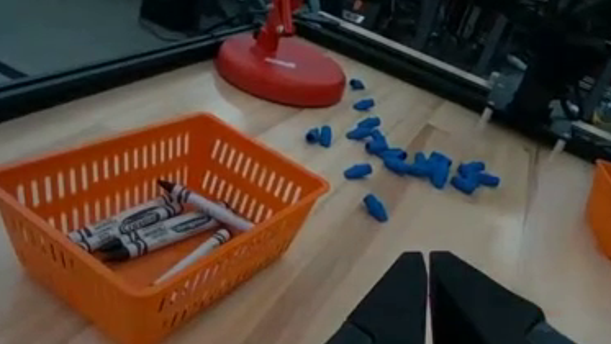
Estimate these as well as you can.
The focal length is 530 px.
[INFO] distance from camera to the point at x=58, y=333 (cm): 27.6
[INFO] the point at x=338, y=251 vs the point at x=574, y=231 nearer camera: point at x=338, y=251
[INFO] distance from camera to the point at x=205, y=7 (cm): 237.5
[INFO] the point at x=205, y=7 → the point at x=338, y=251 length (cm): 217.8
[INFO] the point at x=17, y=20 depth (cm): 247.2
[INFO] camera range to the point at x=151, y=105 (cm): 49.8
